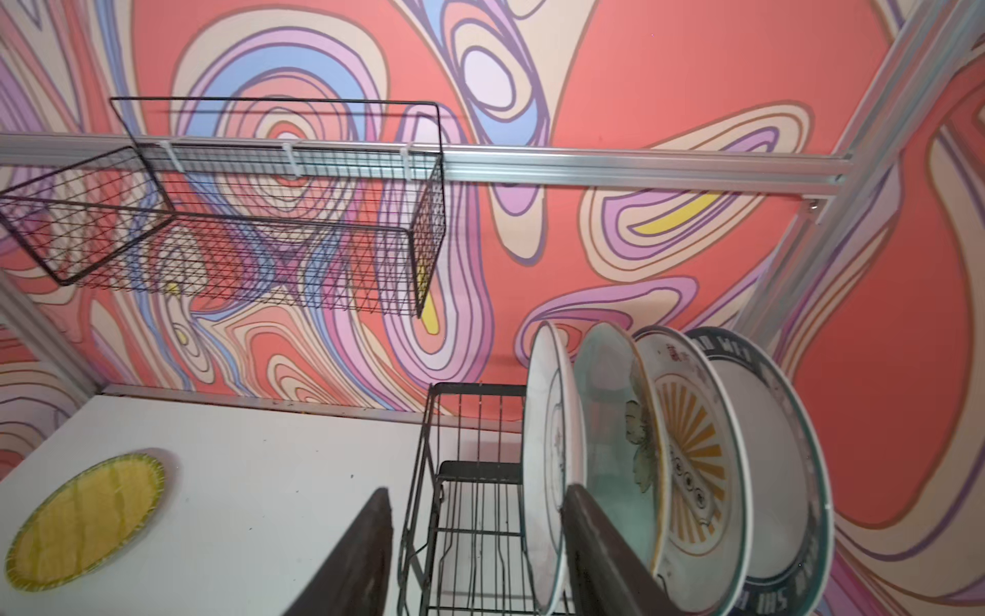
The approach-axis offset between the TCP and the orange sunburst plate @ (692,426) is 0.136 m.
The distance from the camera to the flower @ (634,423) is 0.257 m.
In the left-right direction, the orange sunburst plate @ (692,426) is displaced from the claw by 0.159 m to the right.
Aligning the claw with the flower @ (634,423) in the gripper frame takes 0.113 m to the right and 0.099 m down.
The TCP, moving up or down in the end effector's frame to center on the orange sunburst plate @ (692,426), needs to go 0.103 m down.
